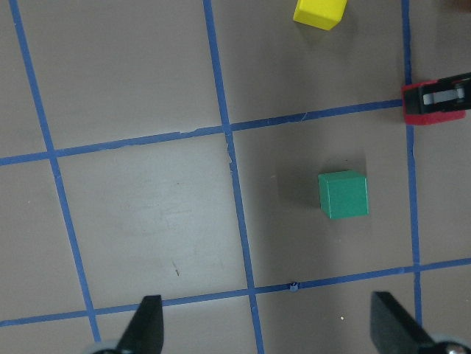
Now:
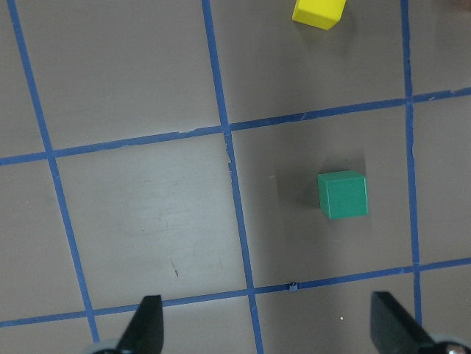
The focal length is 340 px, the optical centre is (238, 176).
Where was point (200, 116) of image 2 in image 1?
[201, 116]
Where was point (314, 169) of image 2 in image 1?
[315, 170]
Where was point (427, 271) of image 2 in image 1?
[428, 271]
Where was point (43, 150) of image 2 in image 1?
[44, 149]
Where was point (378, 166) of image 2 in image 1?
[379, 166]
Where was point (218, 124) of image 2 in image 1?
[220, 124]
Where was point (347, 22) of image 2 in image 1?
[348, 22]
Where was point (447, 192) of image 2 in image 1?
[448, 193]
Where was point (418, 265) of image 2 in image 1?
[418, 265]
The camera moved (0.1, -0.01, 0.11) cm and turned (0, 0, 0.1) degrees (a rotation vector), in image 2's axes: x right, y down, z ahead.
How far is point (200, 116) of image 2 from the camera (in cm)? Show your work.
Same point in image 1: (201, 116)
Lens distortion: small
With the camera's turn undone = (201, 116) rotated by (0, 0, -0.1) degrees = (201, 116)
Disparity in x = 201 − 200 = 1 px, too small to triangulate
Depth by eye ≈ 45.1 cm
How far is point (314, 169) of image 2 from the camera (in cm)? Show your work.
Same point in image 1: (315, 170)
Lens distortion: small
With the camera's turn undone = (315, 170) rotated by (0, 0, -0.1) degrees = (315, 170)
Disparity in x = 315 − 314 = 1 px, too small to triangulate
Depth by eye ≈ 46.4 cm
